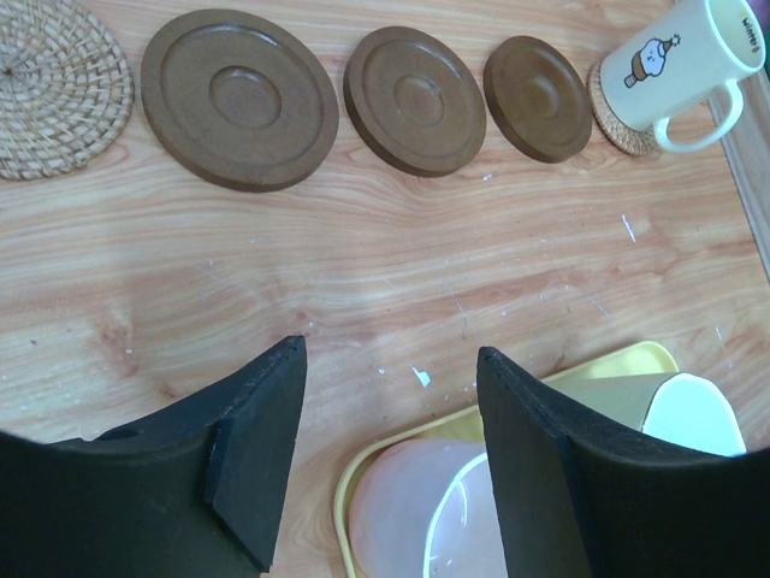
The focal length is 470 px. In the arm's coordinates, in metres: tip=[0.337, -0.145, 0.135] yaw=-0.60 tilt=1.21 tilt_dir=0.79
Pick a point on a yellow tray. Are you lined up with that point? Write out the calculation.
Yellow tray: pixel (645, 358)
Where the gripper would land, going straight down: (294, 383)
Offset right in the image ≈ 0.286 m
Offset up in the image ≈ 0.039 m
Image right, in the arm's axes = (cos(yaw), sin(yaw)) = (cos(-0.60), sin(-0.60)) = (0.825, -0.565)
Image up, in the arm's axes = (-sin(yaw), cos(yaw)) = (0.565, 0.825)
Move = offset right · image right + offset up · image up = 0.286 · (0.825, -0.565) + 0.039 · (0.565, 0.825) = (0.258, -0.129) m
New position = tip + move = (0.337, -0.145) + (0.258, -0.129) = (0.595, -0.274) m
Length of the move = √(0.258² + (-0.129)²) = 0.288 m
Lined up (within 0.02 m)? 0.288 ≥ 0.02, so no
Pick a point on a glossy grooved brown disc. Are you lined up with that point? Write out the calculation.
Glossy grooved brown disc: pixel (238, 99)
Where the gripper would land, going straight down: (294, 383)
Offset right in the image ≈ -0.049 m
Offset up in the image ≈ 0.155 m
Image right, in the arm's axes = (cos(yaw), sin(yaw)) = (cos(-0.60), sin(-0.60)) = (0.825, -0.565)
Image up, in the arm's axes = (-sin(yaw), cos(yaw)) = (0.565, 0.825)
Move = offset right · image right + offset up · image up = -0.049 · (0.825, -0.565) + 0.155 · (0.565, 0.825) = (0.047, 0.156) m
New position = tip + move = (0.337, -0.145) + (0.047, 0.156) = (0.384, 0.011) m
Length of the move = √(0.047² + 0.156²) = 0.163 m
Lined up (within 0.02 m)? 0.163 ≥ 0.02, so no
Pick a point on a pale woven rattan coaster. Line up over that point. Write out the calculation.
Pale woven rattan coaster: pixel (638, 143)
Where the gripper would land, going straight down: (294, 383)
Offset right in the image ≈ 0.302 m
Offset up in the image ≈ 0.240 m
Image right, in the arm's axes = (cos(yaw), sin(yaw)) = (cos(-0.60), sin(-0.60)) = (0.825, -0.565)
Image up, in the arm's axes = (-sin(yaw), cos(yaw)) = (0.565, 0.825)
Move = offset right · image right + offset up · image up = 0.302 · (0.825, -0.565) + 0.240 · (0.565, 0.825) = (0.385, 0.027) m
New position = tip + move = (0.337, -0.145) + (0.385, 0.027) = (0.722, -0.118) m
Length of the move = √(0.385² + 0.027²) = 0.386 m
Lined up before the move (within 0.02 m)? 0.386 ≥ 0.02, so no
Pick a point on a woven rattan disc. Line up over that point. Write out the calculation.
Woven rattan disc: pixel (65, 75)
Where the gripper would land, going straight down: (294, 383)
Offset right in the image ≈ -0.131 m
Offset up in the image ≈ 0.140 m
Image right, in the arm's axes = (cos(yaw), sin(yaw)) = (cos(-0.60), sin(-0.60)) = (0.825, -0.565)
Image up, in the arm's axes = (-sin(yaw), cos(yaw)) = (0.565, 0.825)
Move = offset right · image right + offset up · image up = -0.131 · (0.825, -0.565) + 0.140 · (0.565, 0.825) = (-0.029, 0.190) m
New position = tip + move = (0.337, -0.145) + (-0.029, 0.190) = (0.308, 0.045) m
Length of the move = √((-0.029)² + 0.190²) = 0.192 m
Lined up before the move (within 0.02 m)? 0.192 ≥ 0.02, so no
